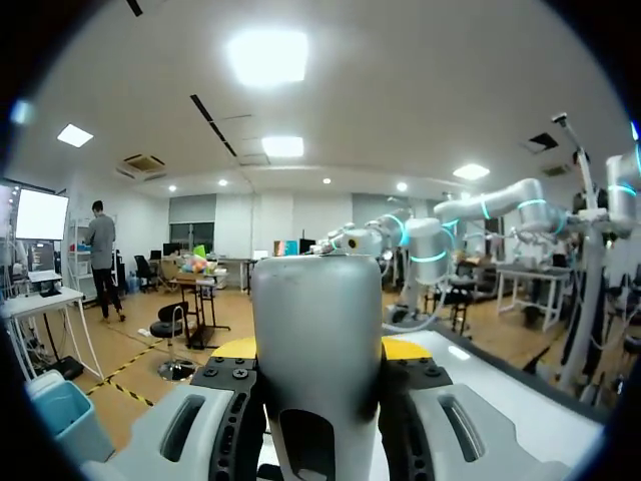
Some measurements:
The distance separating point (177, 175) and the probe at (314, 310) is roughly 4.83 meters.
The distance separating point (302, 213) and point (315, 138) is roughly 2.55 meters.
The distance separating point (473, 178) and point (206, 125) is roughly 5.24 meters.
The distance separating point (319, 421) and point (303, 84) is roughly 2.31 meters.
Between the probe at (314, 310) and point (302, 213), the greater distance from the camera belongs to point (302, 213).
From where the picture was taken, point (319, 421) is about 0.06 meters away.
